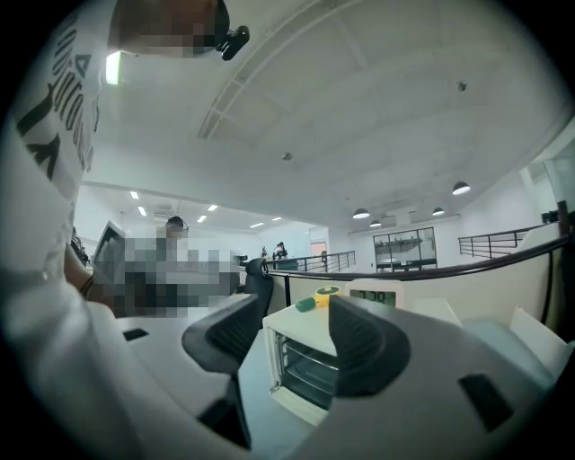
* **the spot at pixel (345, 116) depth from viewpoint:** 2111 millimeters.
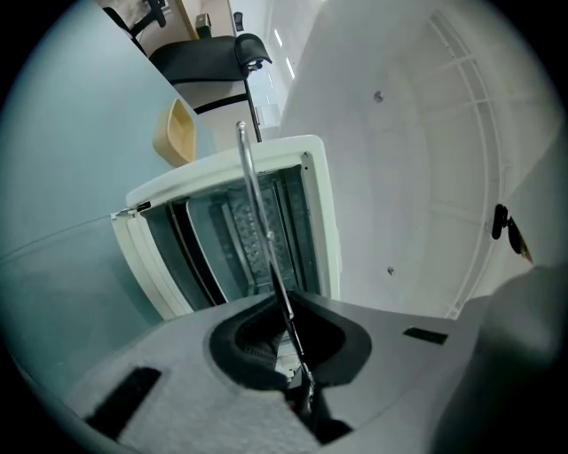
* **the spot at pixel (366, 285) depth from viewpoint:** 3580 millimeters.
